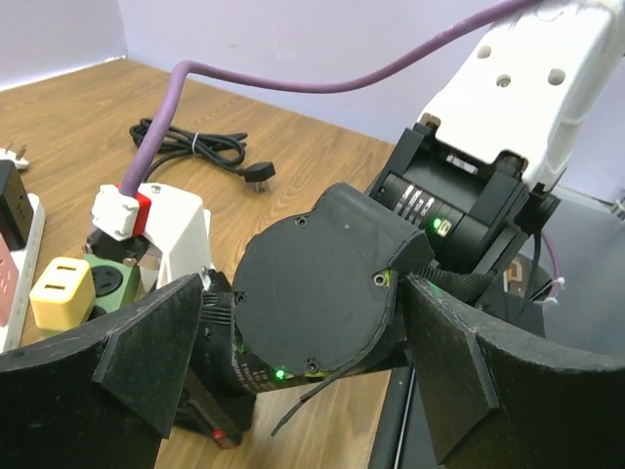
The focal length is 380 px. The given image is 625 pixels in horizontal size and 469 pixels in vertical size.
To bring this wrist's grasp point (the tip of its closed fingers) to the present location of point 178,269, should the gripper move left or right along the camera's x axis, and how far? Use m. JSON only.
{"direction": "left", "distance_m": 0.062}

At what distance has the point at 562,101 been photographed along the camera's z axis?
0.168 meters

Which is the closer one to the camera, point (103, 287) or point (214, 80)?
point (103, 287)

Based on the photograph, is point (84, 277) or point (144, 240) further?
point (84, 277)

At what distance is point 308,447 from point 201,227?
186 mm

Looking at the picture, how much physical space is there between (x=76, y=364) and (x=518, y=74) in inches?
8.01

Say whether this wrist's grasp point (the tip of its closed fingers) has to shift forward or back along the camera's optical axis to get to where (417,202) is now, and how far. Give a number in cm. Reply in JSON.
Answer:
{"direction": "forward", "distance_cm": 4.7}

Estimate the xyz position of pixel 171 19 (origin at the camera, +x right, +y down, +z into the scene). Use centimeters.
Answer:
(-28.8, -44.2, 75.7)

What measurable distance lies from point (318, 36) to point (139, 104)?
13.34 inches

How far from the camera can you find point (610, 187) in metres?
0.648

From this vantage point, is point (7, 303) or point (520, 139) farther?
point (7, 303)

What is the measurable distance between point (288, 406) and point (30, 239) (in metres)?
0.283

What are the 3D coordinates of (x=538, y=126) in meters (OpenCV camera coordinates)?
(0.101, -0.051, 0.171)

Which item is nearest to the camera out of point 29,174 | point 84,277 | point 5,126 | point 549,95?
point 549,95

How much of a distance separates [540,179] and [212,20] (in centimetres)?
74.1

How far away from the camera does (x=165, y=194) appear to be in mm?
201

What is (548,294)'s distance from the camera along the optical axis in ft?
1.502

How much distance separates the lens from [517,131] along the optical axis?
17.6 centimetres

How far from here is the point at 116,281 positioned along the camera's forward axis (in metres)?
0.330

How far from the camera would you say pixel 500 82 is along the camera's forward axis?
18.5 cm

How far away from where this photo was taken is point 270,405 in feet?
0.993

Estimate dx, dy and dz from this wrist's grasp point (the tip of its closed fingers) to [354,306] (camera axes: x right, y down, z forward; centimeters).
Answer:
(1.9, 0.6, -2.3)

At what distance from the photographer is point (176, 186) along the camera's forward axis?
0.498 m

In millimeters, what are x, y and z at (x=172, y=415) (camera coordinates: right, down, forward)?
(-46, 56, 122)

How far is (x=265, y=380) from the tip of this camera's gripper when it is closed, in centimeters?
8.2

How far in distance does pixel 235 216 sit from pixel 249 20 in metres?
0.449

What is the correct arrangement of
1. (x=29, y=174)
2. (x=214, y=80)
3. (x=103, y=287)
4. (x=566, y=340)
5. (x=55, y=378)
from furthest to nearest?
(x=214, y=80) → (x=29, y=174) → (x=566, y=340) → (x=103, y=287) → (x=55, y=378)
